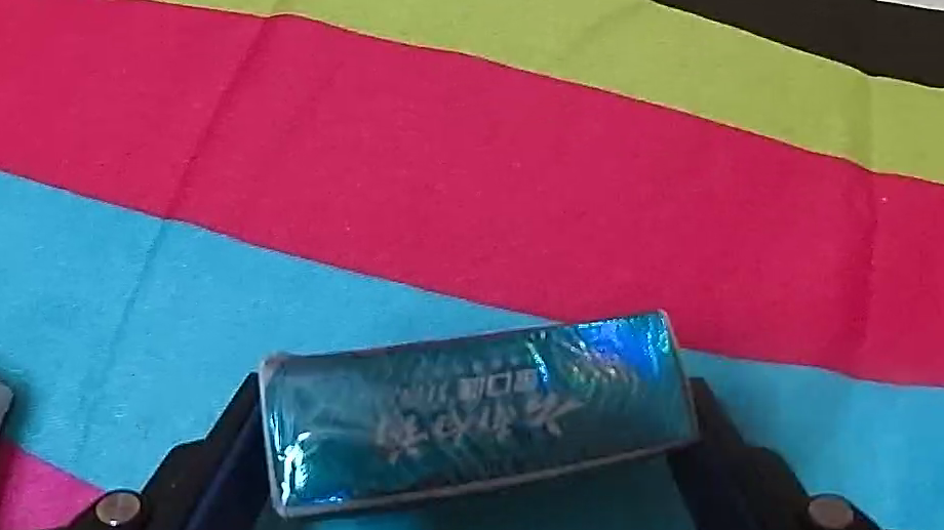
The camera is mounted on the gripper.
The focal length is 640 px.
depth from camera for the small teal packet
Answer in centimeters.
Roughly 8.6 cm

How wide should I open the fingers to get around the small teal packet, in centimeters?
Roughly 2.2 cm

